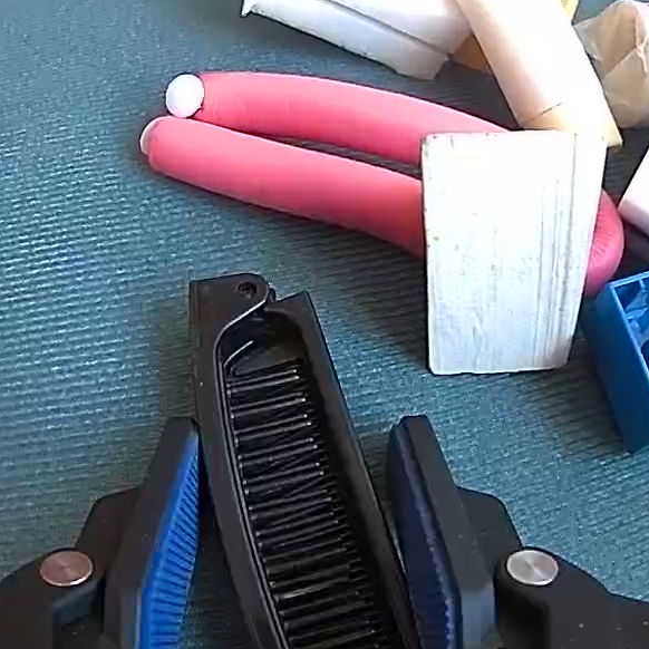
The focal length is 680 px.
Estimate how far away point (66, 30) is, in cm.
21.2
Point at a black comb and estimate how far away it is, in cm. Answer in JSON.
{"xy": [292, 501], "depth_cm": 10.7}
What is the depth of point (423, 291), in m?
0.149
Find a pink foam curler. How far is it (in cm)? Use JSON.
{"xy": [212, 143], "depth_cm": 15.8}
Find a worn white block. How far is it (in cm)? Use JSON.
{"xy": [510, 199], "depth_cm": 10.7}
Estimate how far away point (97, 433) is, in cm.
12.9
